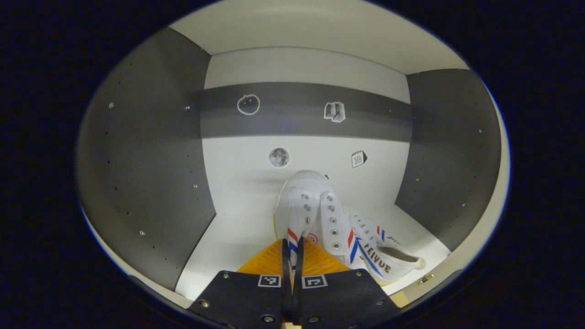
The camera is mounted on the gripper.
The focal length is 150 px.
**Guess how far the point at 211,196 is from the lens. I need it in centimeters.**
29 cm.

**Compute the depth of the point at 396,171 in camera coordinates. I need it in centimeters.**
31 cm.

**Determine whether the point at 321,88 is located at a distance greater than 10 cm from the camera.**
Yes.

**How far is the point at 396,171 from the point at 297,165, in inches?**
10 in.

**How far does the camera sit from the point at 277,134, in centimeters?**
26 cm.

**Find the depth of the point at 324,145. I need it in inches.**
11 in.

